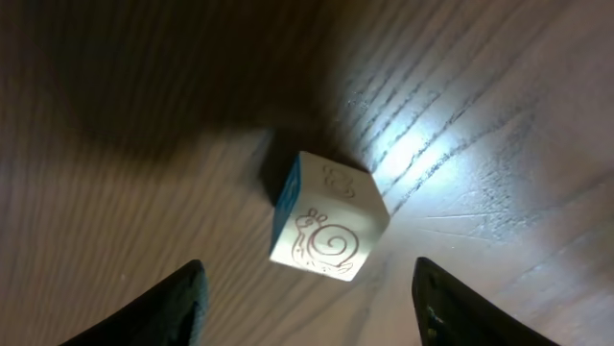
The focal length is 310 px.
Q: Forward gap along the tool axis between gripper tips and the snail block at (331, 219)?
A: 8 millimeters.
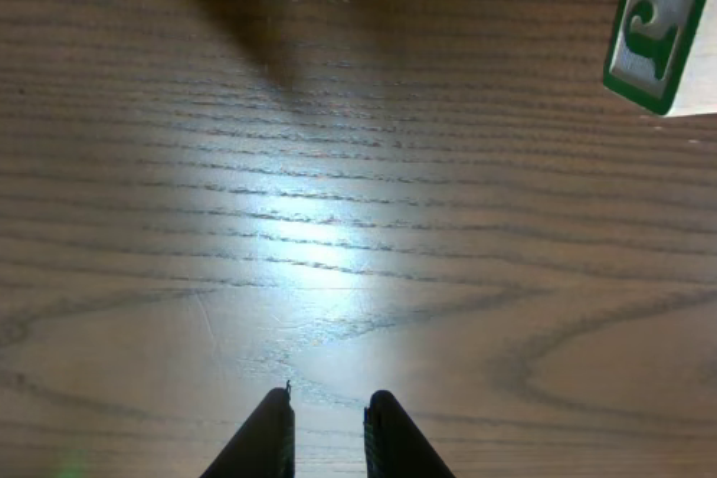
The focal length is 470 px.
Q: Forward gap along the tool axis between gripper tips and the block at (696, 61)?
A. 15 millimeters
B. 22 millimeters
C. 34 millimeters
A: C.
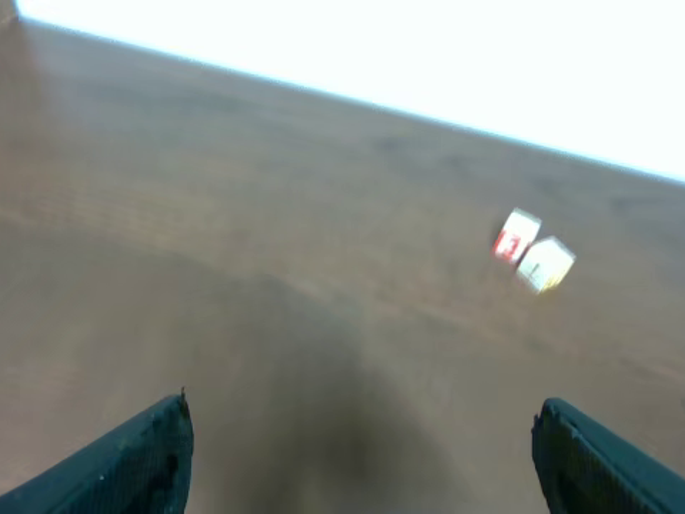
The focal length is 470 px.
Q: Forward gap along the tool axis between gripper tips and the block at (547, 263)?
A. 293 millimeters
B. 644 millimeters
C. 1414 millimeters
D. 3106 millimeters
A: A.
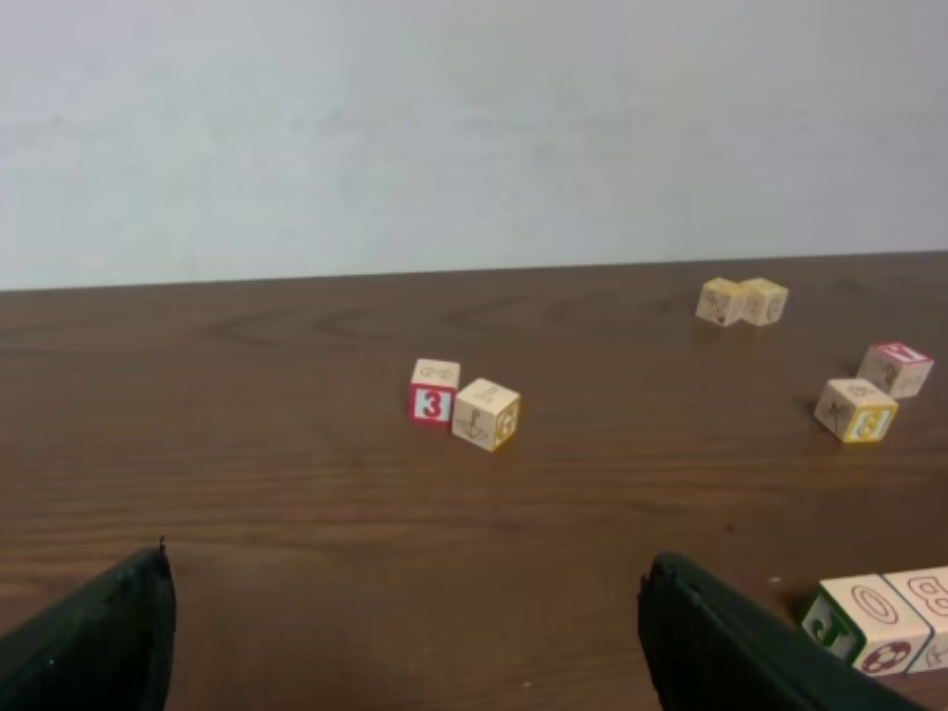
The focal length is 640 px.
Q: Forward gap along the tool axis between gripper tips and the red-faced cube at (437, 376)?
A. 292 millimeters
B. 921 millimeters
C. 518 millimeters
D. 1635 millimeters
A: A.
